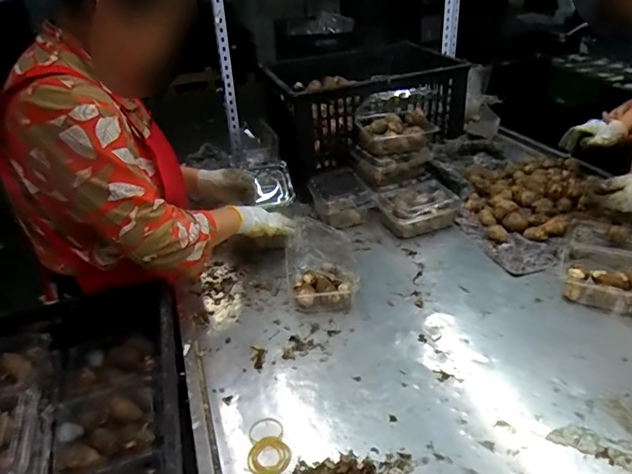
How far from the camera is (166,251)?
749 millimetres

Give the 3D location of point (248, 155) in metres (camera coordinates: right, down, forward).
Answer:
(-0.199, -0.239, 1.384)

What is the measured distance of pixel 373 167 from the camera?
1.098 meters

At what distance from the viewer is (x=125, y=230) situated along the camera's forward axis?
71.9cm

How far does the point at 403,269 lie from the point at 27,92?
70.9 centimetres

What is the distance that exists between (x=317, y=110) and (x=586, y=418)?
80.8cm

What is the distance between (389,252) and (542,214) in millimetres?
364

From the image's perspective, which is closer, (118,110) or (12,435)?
(12,435)

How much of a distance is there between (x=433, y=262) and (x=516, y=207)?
0.274 m

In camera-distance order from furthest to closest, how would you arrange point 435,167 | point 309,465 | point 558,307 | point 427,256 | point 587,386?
point 435,167 > point 427,256 > point 558,307 > point 587,386 > point 309,465

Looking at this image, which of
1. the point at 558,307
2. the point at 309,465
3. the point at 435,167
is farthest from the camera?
the point at 435,167

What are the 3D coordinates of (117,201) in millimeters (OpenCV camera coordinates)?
(-295, -53, 701)

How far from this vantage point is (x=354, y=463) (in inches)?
23.70

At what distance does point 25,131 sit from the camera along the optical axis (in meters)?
0.670

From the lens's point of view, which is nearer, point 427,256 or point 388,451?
point 388,451

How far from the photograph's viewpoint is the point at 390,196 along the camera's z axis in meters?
1.097

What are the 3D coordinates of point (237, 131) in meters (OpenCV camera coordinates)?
(-0.226, -0.306, 1.364)

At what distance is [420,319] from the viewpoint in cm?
82.8

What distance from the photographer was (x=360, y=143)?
1.137 m

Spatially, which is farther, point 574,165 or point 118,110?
point 574,165

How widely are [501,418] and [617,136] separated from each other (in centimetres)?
86.0

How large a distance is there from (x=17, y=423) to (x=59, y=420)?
0.106 meters

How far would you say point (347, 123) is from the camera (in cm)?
114.0
